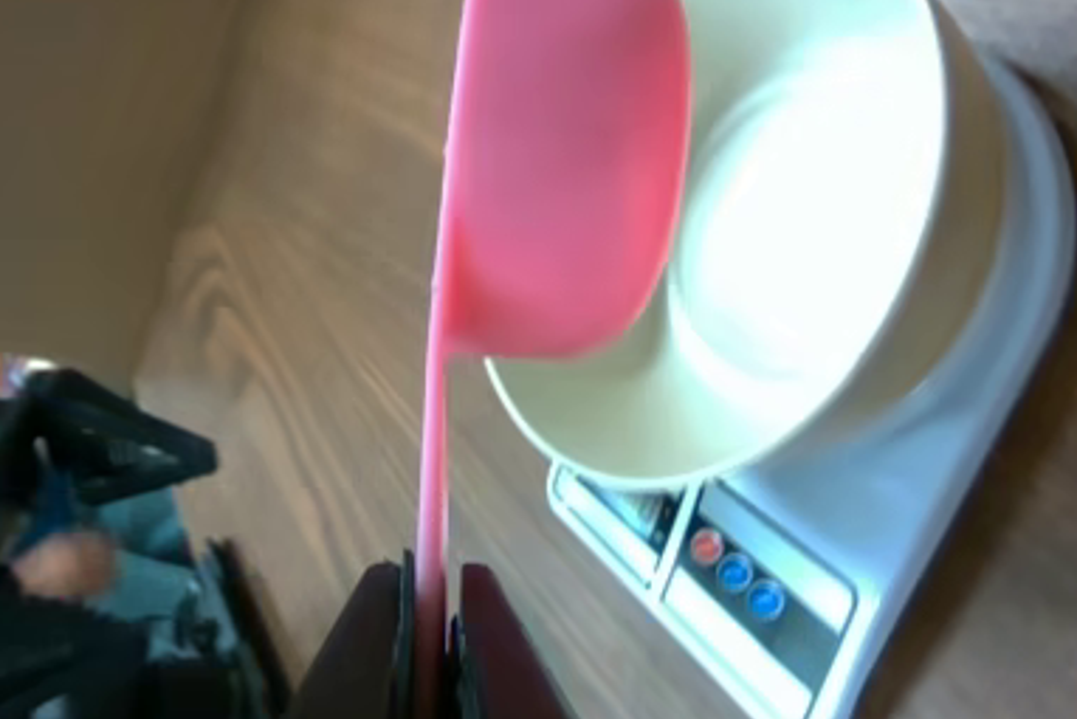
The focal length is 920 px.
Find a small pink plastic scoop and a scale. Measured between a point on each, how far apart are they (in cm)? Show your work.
Small pink plastic scoop: pixel (570, 119), depth ≈ 11.8 cm
Scale: pixel (771, 559), depth ≈ 29.1 cm
Difference in the image plane ≈ 14.3 cm
Depth difference = 29.1 - 11.8 = 17.3 cm
Total distance = sqrt(difference in the image plane^2 + depth difference^2) = sqrt(14.3^2 + 17.3^2) = 22.4 cm
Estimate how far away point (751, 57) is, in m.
0.300
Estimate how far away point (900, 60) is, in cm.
25.4
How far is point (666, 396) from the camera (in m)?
0.299
